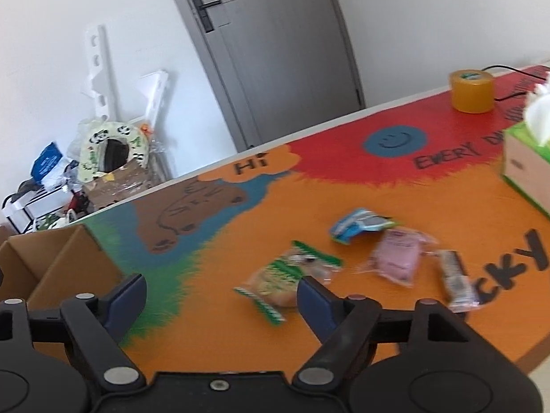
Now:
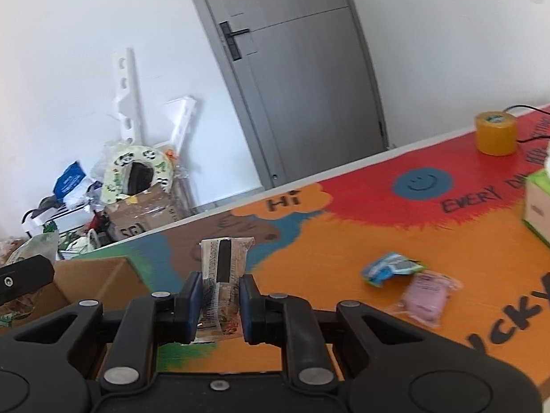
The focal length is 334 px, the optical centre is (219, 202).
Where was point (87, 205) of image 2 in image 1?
[64, 185]
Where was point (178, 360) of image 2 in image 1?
[142, 330]
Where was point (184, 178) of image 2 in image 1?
[160, 153]
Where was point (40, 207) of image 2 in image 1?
[19, 191]
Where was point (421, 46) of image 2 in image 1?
[397, 13]
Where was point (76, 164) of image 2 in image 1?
[52, 145]
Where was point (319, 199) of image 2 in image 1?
[287, 160]
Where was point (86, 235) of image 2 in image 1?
[65, 216]
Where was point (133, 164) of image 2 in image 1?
[108, 141]
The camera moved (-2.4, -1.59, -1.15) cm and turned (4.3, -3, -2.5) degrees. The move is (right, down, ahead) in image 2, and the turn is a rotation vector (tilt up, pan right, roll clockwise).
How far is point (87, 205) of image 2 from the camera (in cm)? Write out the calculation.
Match in image 1: (64, 185)
Lens distortion: too large to triangulate
Depth ≈ 172.9 cm
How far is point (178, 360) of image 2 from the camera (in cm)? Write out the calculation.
Match in image 1: (142, 330)
Lens distortion: too large to triangulate
Depth ≈ 30.6 cm
